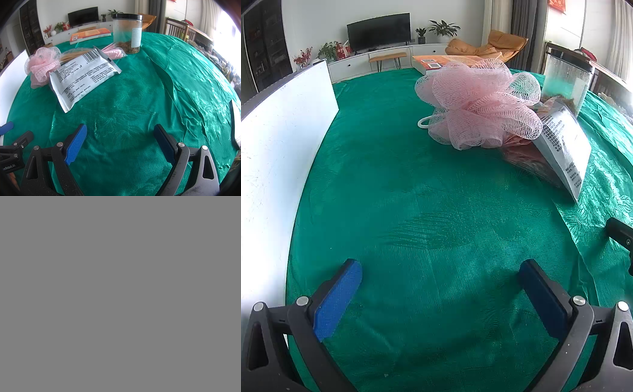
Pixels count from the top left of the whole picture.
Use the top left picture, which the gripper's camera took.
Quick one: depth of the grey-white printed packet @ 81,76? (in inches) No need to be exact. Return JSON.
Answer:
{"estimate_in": 6}
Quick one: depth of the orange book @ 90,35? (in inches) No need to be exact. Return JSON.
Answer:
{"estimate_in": 14}
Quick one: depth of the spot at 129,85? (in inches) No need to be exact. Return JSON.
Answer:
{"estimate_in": 6}
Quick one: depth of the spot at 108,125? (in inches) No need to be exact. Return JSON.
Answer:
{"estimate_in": 5}
